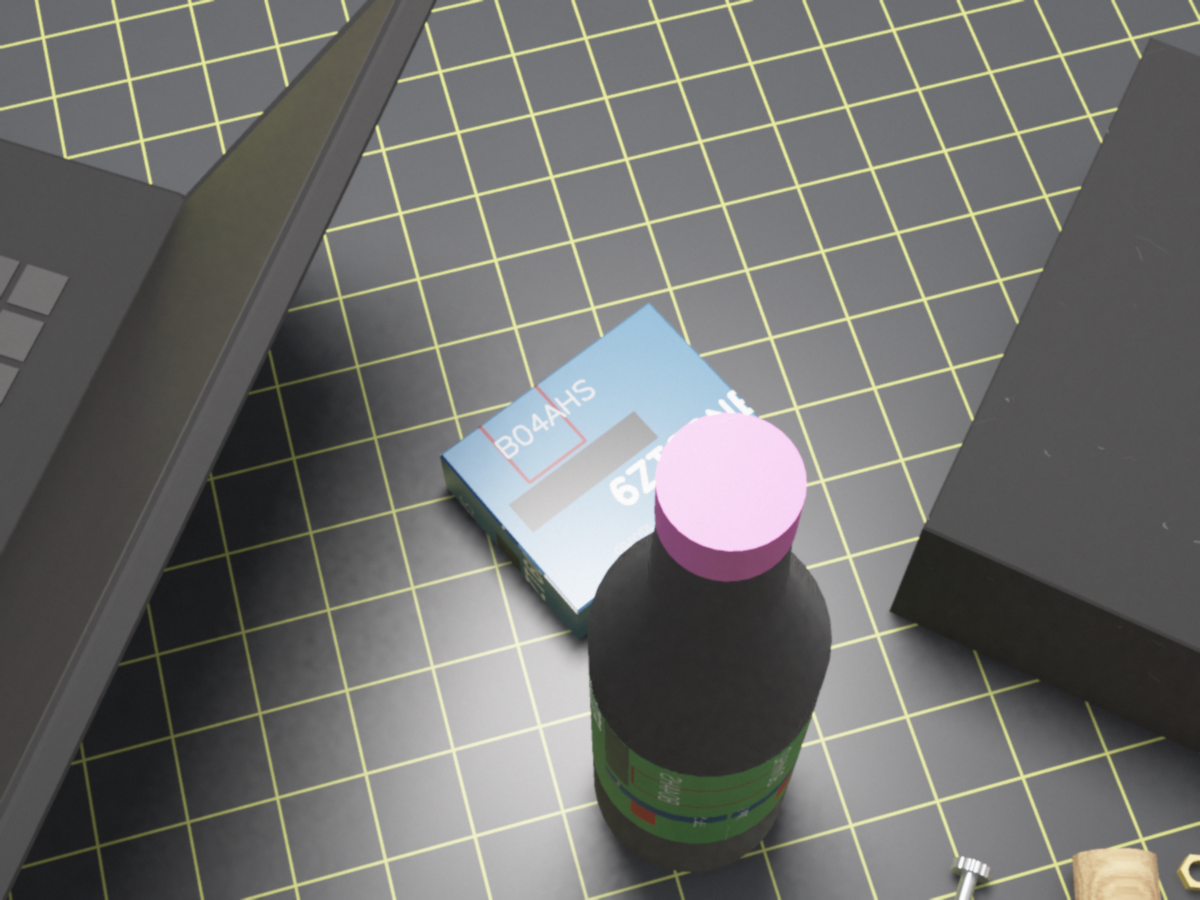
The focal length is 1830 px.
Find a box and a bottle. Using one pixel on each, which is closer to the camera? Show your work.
Box: pixel (585, 457), depth ≈ 59.1 cm
Bottle: pixel (707, 651), depth ≈ 40.8 cm
Comparison: 40.8 < 59.1
Closer: bottle
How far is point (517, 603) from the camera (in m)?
0.598
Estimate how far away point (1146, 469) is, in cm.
53.6
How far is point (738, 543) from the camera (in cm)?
35.8
